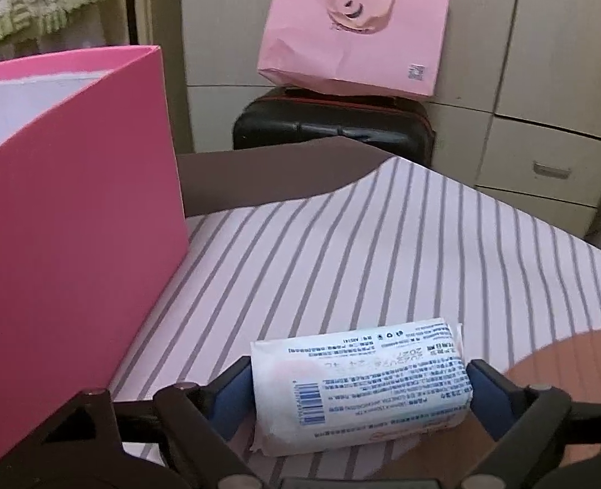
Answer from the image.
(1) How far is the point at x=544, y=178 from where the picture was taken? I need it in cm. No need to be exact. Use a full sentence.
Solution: The depth of the point at x=544, y=178 is 85 centimeters.
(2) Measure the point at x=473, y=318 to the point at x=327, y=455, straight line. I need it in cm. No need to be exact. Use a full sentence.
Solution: The straight-line distance between the point at x=473, y=318 and the point at x=327, y=455 is 10 centimeters.
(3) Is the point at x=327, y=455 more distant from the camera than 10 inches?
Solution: No.
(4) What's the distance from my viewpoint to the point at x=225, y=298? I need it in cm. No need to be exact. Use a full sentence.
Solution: The camera is separated from the point at x=225, y=298 by 19 centimeters.
